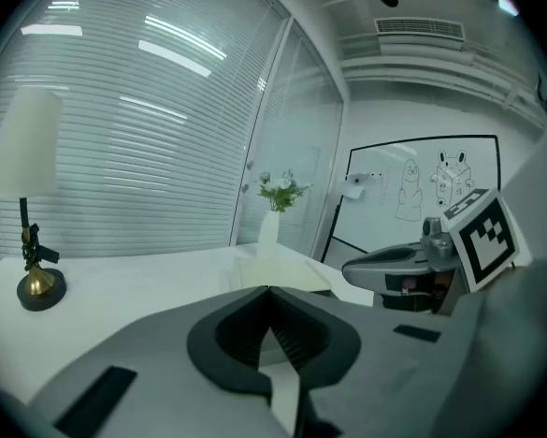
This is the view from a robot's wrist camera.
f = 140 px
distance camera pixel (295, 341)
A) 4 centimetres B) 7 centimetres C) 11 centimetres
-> B)
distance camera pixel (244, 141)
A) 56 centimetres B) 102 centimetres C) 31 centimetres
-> A)
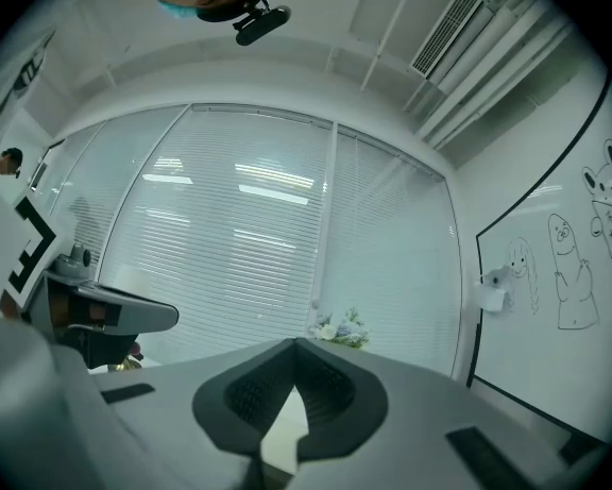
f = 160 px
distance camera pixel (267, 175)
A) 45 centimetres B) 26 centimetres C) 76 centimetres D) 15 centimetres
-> C)
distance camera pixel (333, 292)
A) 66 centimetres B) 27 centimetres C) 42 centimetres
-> A)
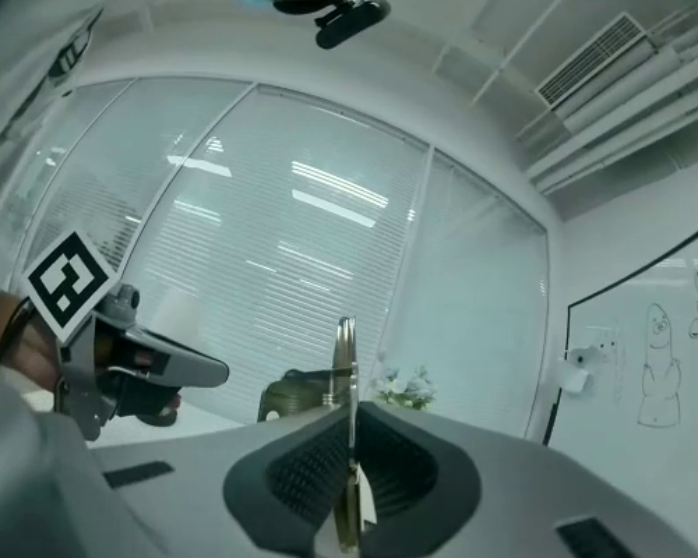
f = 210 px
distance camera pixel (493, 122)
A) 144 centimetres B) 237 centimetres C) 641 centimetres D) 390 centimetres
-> A)
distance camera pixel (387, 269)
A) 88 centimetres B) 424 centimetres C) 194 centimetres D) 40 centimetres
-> A)
